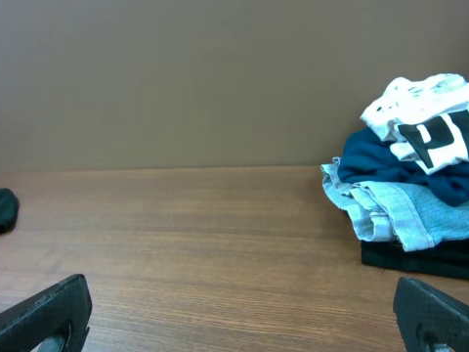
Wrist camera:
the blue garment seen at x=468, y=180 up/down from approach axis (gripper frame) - down: 8cm
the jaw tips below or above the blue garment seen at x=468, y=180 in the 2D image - below
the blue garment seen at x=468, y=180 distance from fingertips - 35cm
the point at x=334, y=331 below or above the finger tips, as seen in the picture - below
